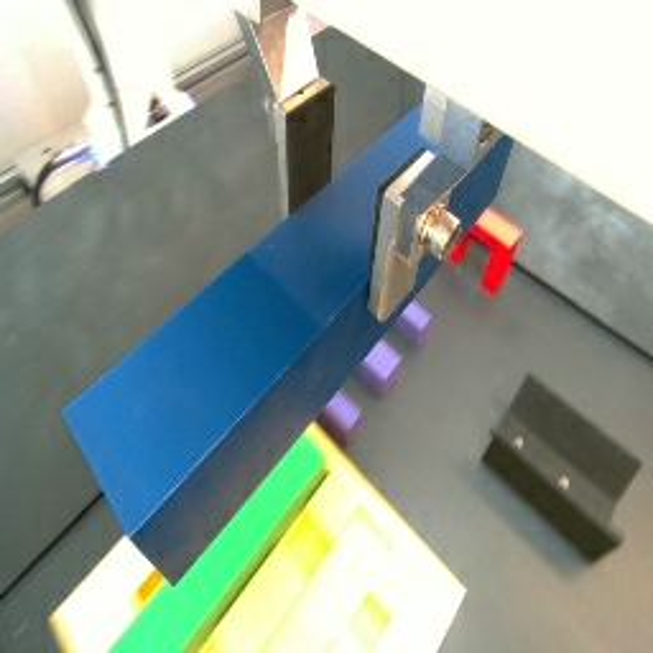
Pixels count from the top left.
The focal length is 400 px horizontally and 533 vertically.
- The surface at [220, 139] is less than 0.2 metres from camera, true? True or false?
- false
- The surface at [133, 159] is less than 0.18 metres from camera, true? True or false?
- false
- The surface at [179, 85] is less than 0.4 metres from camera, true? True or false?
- false
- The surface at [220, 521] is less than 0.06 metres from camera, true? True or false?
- false
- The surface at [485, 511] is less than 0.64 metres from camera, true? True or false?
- true
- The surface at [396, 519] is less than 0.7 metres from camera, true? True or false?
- true
